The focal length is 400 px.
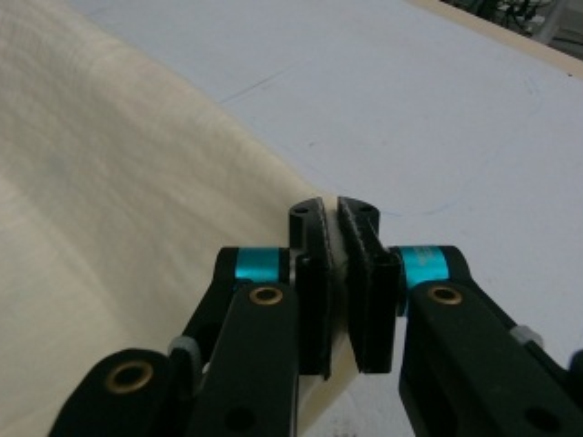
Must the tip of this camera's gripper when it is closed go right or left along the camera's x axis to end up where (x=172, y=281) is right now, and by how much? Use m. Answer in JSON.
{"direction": "left", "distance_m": 0.054}

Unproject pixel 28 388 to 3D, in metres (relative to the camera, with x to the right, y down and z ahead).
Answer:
(-0.088, 0.057, 0.131)

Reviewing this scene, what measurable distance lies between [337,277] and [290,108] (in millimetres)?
163

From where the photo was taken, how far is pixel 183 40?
0.269 m

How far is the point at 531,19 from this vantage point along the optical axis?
171.4 cm

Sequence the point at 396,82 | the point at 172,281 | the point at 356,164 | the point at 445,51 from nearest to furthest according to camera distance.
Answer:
the point at 172,281 → the point at 356,164 → the point at 396,82 → the point at 445,51

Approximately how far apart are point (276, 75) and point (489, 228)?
154mm

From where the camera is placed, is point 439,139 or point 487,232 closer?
point 487,232

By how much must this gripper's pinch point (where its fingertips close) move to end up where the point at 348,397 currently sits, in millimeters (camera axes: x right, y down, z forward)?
(12, 55, 24)

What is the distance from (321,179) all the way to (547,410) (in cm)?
15.8

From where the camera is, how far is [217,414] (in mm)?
47

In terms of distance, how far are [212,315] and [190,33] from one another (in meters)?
0.257

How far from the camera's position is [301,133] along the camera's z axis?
21.8cm

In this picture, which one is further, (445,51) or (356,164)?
(445,51)

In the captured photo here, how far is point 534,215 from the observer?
19.3cm

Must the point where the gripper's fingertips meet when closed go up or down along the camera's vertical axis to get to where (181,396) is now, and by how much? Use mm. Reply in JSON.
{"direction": "down", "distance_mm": 20}

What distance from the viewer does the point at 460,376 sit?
5.3 cm

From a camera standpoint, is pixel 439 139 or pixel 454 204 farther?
pixel 439 139

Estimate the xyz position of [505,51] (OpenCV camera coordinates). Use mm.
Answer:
(156, -122, 287)

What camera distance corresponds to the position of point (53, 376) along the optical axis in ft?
0.438

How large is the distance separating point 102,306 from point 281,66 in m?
0.184

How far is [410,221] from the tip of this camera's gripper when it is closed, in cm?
8.7

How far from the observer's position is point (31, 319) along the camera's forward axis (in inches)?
5.72

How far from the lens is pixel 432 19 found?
313mm

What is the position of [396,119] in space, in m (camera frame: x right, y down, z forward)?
(0.061, -0.058, 0.231)

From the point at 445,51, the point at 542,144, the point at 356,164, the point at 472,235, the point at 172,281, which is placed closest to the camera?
the point at 172,281
